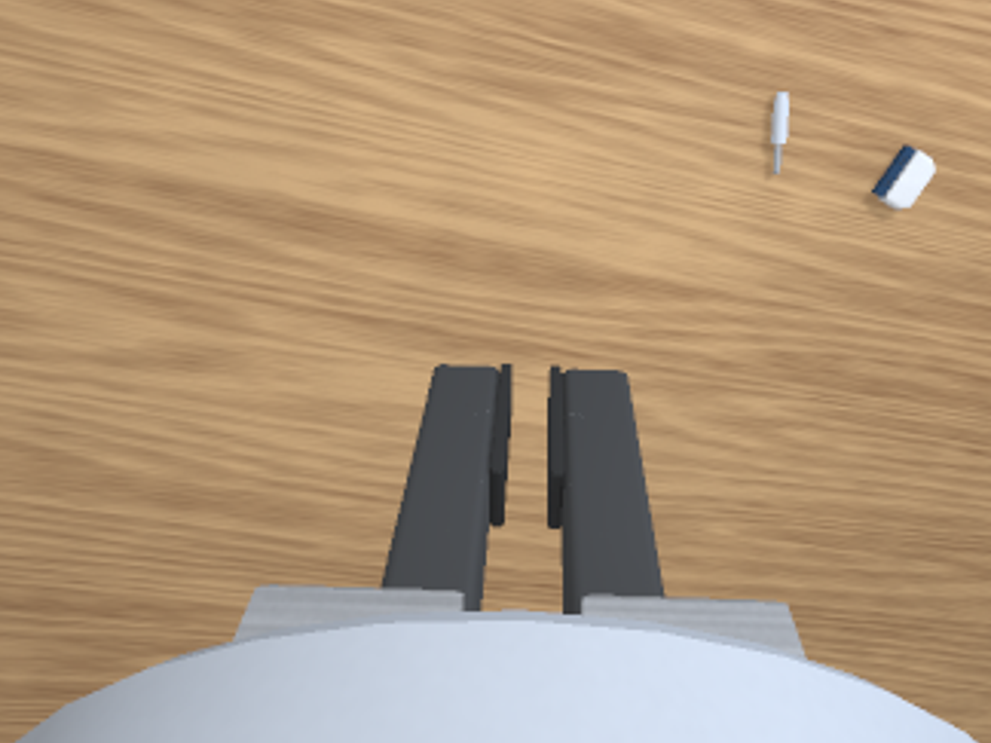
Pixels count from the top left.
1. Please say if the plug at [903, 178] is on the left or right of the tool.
Right, no doubt.
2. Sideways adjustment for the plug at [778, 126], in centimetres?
It comes to 13.5 cm right.
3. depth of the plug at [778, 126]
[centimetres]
Roughly 37.4 cm.
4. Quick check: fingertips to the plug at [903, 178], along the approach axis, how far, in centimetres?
Approx. 28.1 cm.
